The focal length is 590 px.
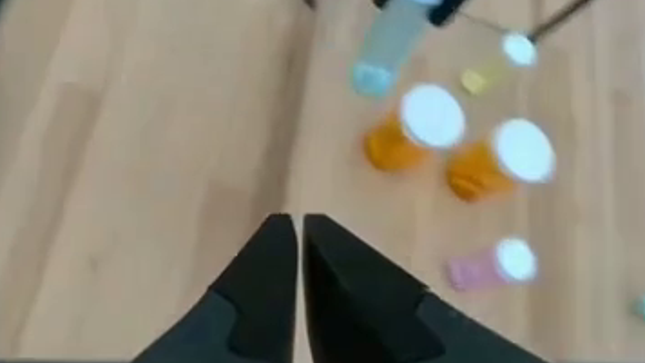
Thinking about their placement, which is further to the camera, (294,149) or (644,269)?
(644,269)

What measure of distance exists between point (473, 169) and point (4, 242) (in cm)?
33.2

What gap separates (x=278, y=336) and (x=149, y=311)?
35.9cm

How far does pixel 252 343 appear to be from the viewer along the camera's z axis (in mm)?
63

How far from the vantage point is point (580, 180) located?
1.911 ft

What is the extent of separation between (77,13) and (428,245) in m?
0.328

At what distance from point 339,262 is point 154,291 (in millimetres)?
344

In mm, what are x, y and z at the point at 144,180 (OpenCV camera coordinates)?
(-133, -1, 423)

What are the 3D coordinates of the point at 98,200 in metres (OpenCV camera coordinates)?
(-0.161, 0.014, 0.406)

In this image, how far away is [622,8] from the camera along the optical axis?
0.694 meters

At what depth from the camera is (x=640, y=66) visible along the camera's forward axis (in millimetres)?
670

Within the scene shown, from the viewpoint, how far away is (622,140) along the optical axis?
62.2 cm

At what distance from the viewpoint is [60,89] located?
42.1cm

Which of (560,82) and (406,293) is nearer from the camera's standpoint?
(406,293)

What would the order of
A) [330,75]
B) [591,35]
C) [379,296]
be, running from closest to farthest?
[379,296] < [330,75] < [591,35]

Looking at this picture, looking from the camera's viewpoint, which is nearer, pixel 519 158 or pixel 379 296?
pixel 379 296

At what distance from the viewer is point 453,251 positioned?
1.481ft

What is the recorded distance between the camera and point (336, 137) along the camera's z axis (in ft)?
1.464

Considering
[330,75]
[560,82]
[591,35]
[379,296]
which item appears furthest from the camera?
[591,35]

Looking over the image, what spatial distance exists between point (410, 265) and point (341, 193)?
70 mm

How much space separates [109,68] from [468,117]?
11.53 inches

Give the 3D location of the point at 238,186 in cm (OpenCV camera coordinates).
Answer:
(-6.6, 0.3, 45.0)

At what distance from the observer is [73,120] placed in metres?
0.417
